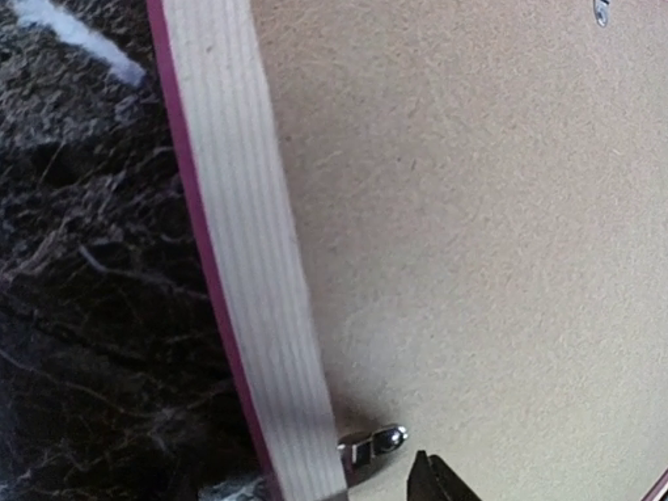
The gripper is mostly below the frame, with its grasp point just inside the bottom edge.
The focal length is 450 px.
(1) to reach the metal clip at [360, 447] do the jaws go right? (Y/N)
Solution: Y
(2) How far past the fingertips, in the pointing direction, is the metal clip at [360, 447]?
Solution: 1.0 centimeters
